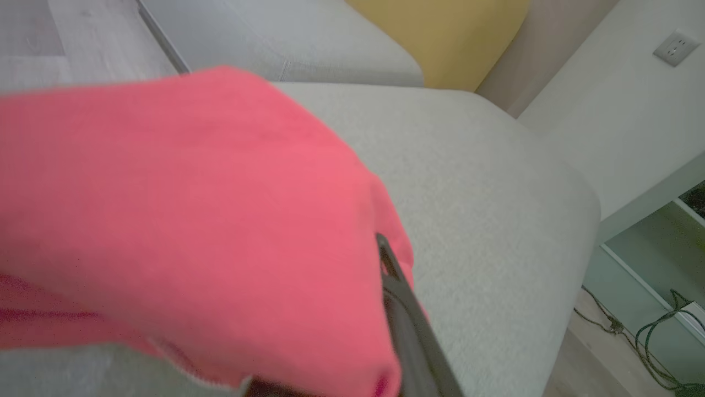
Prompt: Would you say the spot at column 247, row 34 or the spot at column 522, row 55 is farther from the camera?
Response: The spot at column 522, row 55

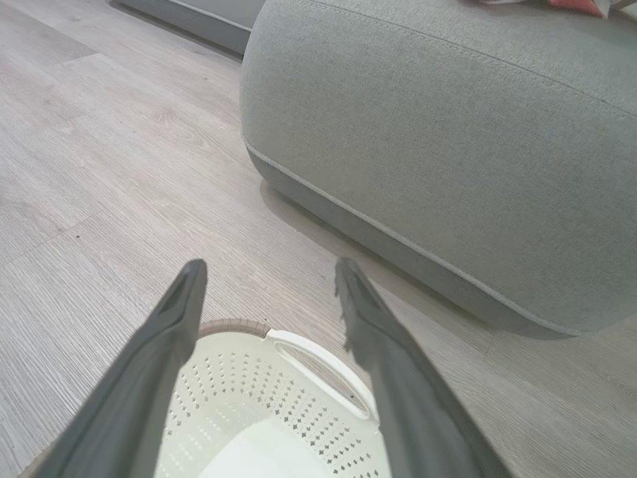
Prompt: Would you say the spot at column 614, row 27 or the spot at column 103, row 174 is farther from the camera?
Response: The spot at column 103, row 174

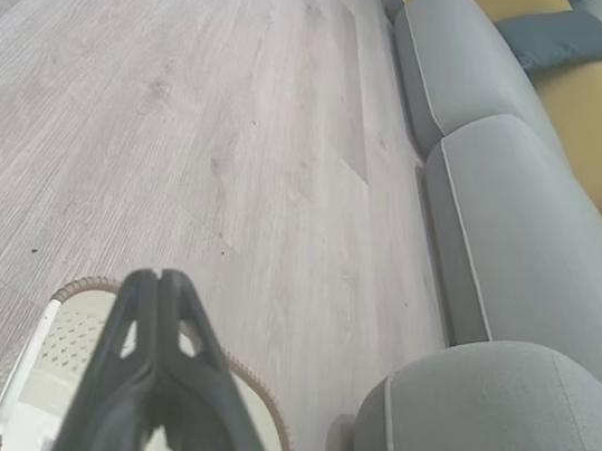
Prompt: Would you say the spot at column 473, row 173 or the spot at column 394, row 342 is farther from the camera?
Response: The spot at column 473, row 173

